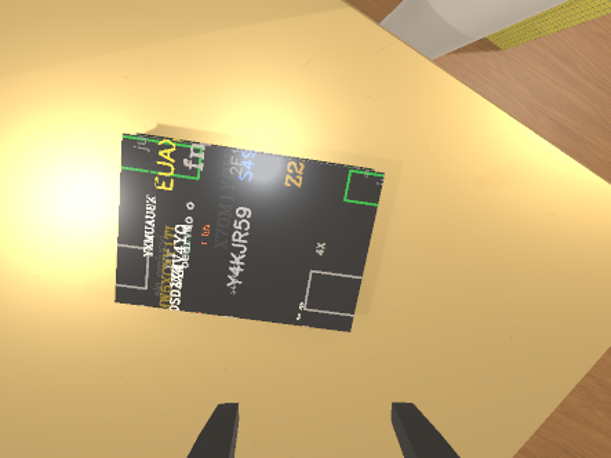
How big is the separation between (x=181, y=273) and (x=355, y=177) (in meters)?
0.15

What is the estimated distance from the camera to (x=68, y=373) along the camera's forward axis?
1.202 feet

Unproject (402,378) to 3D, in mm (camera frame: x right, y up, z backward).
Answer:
(90, -142, -396)

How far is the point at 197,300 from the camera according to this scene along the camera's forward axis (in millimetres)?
326

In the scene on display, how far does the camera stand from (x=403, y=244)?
366mm

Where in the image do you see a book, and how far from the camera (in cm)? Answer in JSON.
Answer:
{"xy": [242, 232], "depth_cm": 31.7}

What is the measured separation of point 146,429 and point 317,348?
0.607ft

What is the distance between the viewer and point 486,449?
422 mm

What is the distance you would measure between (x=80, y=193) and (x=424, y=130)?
0.921 ft

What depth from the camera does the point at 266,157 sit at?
1.006 feet

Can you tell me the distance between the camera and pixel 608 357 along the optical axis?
1260 millimetres

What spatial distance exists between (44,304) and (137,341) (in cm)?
8.5

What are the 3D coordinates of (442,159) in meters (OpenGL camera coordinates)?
(0.109, 0.055, -0.353)

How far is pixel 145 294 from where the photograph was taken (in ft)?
1.05

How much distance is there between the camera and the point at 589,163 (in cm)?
112.3
